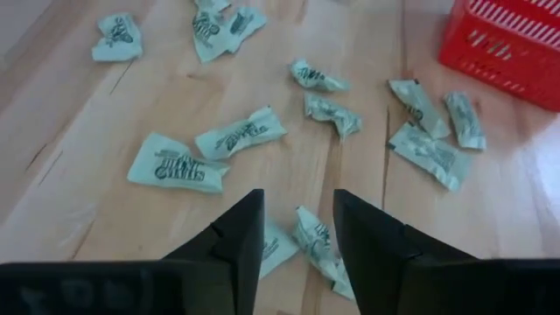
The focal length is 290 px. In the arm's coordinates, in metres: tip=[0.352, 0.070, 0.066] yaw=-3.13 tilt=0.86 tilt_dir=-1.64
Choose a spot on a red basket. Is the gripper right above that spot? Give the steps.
Red basket: pixel (500, 47)
Going straight down, the gripper lands at: (284, 242)
Gap right in the image ≈ 0.175 m
Gap up in the image ≈ 0.152 m
Image right, in the arm's axes = (cos(yaw), sin(yaw)) = (cos(-3.13), sin(-3.13)) = (-1.000, -0.012)
Image up, in the arm's axes = (-sin(yaw), cos(yaw)) = (0.012, -1.000)
Move = gap right · image right + gap up · image up = 0.175 · (-1.000, -0.012) + 0.152 · (0.012, -1.000) = (-0.173, -0.154) m
Goal = tip + move = (0.352, 0.070) + (-0.173, -0.154) = (0.179, -0.084) m
Length of the move = √((-0.173)² + (-0.154)²) = 0.232 m
Lined up (within 0.02 m)? 0.232 ≥ 0.02, so no
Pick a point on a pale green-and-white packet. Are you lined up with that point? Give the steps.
Pale green-and-white packet: pixel (426, 151)
Going straight down, the gripper lands at: (284, 242)
Gap right in the image ≈ 0.111 m
Gap up in the image ≈ 0.071 m
Image right, in the arm's axes = (cos(yaw), sin(yaw)) = (cos(-3.13), sin(-3.13)) = (-1.000, -0.012)
Image up, in the arm's axes = (-sin(yaw), cos(yaw)) = (0.012, -1.000)
Move = gap right · image right + gap up · image up = 0.111 · (-1.000, -0.012) + 0.071 · (0.012, -1.000) = (-0.110, -0.072) m
Goal = tip + move = (0.352, 0.070) + (-0.110, -0.072) = (0.242, -0.002) m
Length of the move = √((-0.110)² + (-0.072)²) = 0.131 m
Lined up (within 0.02 m)? 0.131 ≥ 0.02, so no
